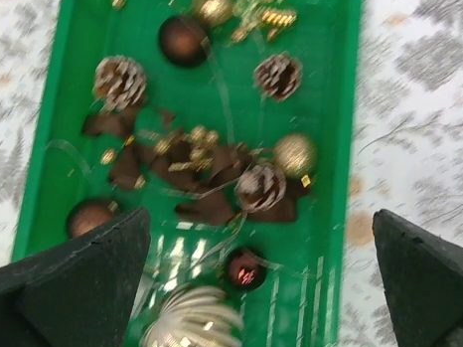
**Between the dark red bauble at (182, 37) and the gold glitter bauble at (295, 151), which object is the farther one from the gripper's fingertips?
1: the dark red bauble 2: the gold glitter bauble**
1

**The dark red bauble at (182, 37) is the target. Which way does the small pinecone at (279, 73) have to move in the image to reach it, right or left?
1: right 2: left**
2

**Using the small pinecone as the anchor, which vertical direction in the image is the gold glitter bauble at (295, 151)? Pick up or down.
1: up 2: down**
2

